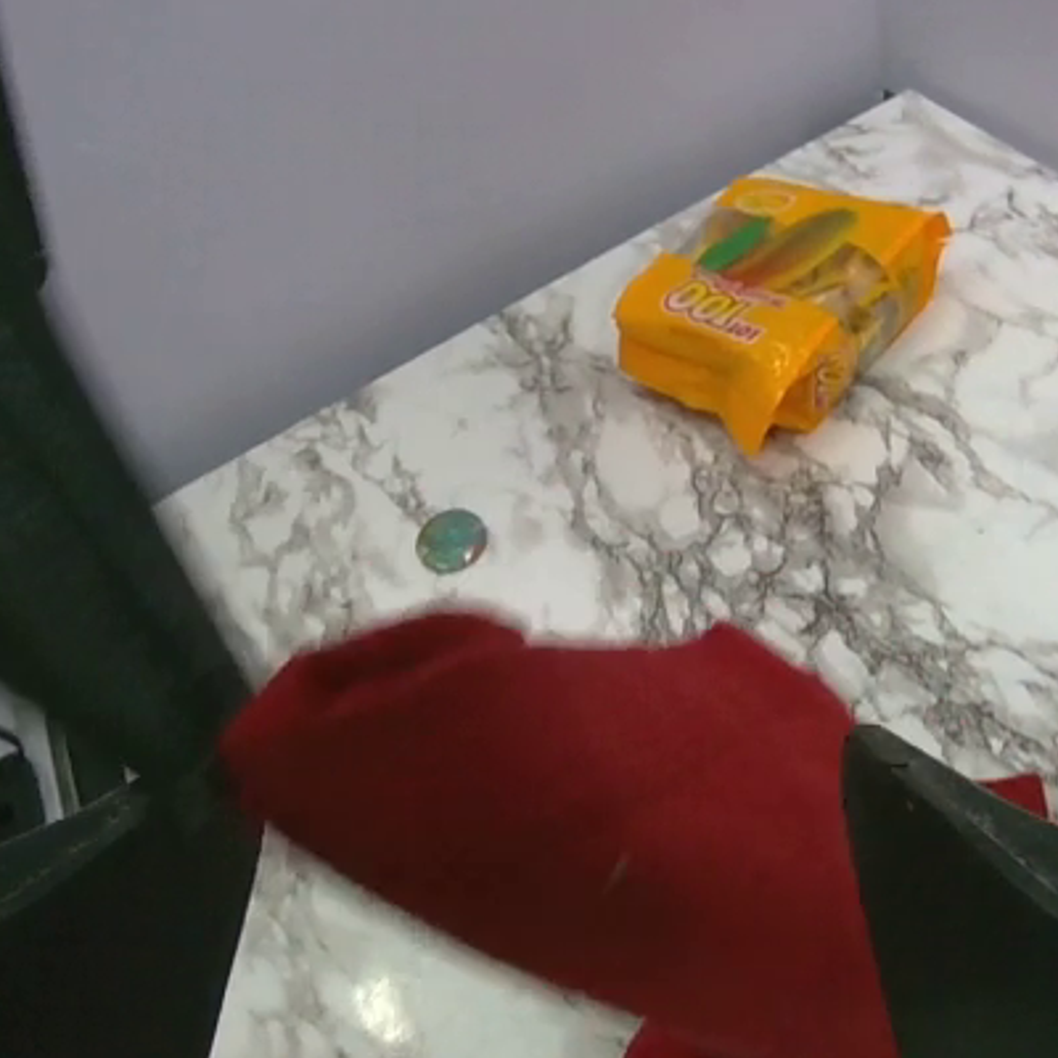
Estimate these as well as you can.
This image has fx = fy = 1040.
### What would you say the width of the glossy orange-yellow packet at [752, 324] is?
approximately 15.8 centimeters

### How far is the tiny round blue-green brooch at [453, 540] from where the picture was taken?
approximately 63.3 centimeters

